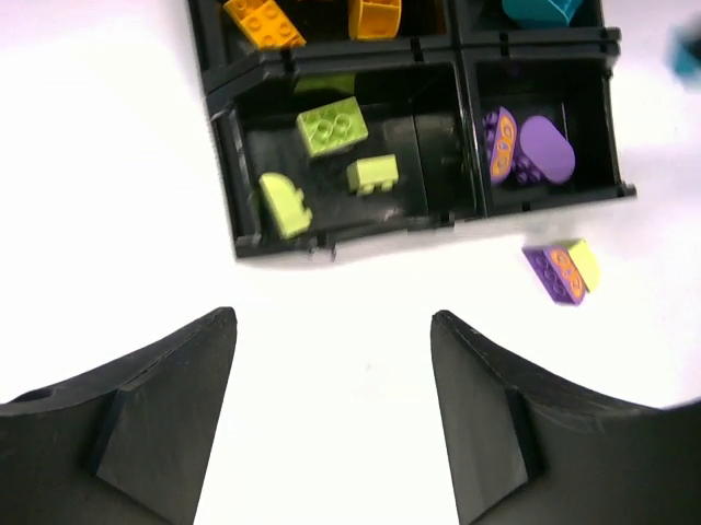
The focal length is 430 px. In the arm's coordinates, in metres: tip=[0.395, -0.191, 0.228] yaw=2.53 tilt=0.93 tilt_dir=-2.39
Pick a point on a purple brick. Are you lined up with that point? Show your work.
Purple brick: pixel (561, 289)
Where the gripper would land if it went straight down: (271, 295)
Gap right in the picture ≈ 0.260 m
Gap up in the picture ≈ 0.004 m
Picture right, in the arm's axes = (cos(yaw), sin(yaw)) = (cos(2.53), sin(2.53)) = (-0.819, 0.574)
Picture up, in the arm's axes = (-sin(yaw), cos(yaw)) = (-0.574, -0.819)
Move = gap right × picture right + gap up × picture up = 0.260 × (-0.819, 0.574) + 0.004 × (-0.574, -0.819) = (-0.215, 0.146) m
New position = tip + move = (0.395, -0.191) + (-0.215, 0.146) = (0.180, -0.045) m
Length of the move = √((-0.215)² + 0.146²) = 0.260 m
Lined up (within 0.02 m)? 0.260 ≥ 0.02, so no
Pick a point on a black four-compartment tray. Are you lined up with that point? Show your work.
Black four-compartment tray: pixel (458, 62)
Where the gripper would land if it went straight down: (271, 295)
Gap right in the picture ≈ 0.117 m
Gap up in the picture ≈ 0.163 m
Picture right, in the arm's axes = (cos(yaw), sin(yaw)) = (cos(2.53), sin(2.53)) = (-0.819, 0.574)
Picture up, in the arm's axes = (-sin(yaw), cos(yaw)) = (-0.574, -0.819)
Move = gap right × picture right + gap up × picture up = 0.117 × (-0.819, 0.574) + 0.163 × (-0.574, -0.819) = (-0.189, -0.066) m
New position = tip + move = (0.395, -0.191) + (-0.189, -0.066) = (0.206, -0.257) m
Length of the move = √((-0.189)² + (-0.066)²) = 0.200 m
Lined up (within 0.02 m)? 0.200 ≥ 0.02, so no
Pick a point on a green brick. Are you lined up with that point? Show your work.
Green brick: pixel (334, 126)
Where the gripper would land if it went straight down: (271, 295)
Gap right in the picture ≈ 0.044 m
Gap up in the picture ≈ 0.131 m
Picture right, in the arm's axes = (cos(yaw), sin(yaw)) = (cos(2.53), sin(2.53)) = (-0.819, 0.574)
Picture up, in the arm's axes = (-sin(yaw), cos(yaw)) = (-0.574, -0.819)
Move = gap right × picture right + gap up × picture up = 0.044 × (-0.819, 0.574) + 0.131 × (-0.574, -0.819) = (-0.111, -0.082) m
New position = tip + move = (0.395, -0.191) + (-0.111, -0.082) = (0.284, -0.273) m
Length of the move = √((-0.111)² + (-0.082)²) = 0.138 m
Lined up (within 0.02 m)? 0.138 ≥ 0.02, so no
